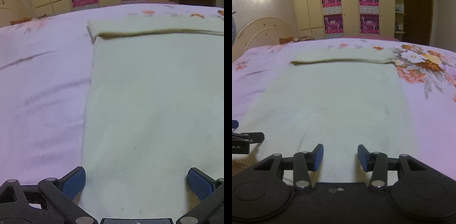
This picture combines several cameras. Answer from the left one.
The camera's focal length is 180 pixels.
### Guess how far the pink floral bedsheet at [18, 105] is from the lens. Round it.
24 cm.

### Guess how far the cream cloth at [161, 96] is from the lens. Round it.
21 cm.

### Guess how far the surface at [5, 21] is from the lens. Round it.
147 cm.

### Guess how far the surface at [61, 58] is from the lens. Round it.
33 cm.

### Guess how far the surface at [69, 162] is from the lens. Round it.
16 cm.

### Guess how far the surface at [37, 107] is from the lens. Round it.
23 cm.

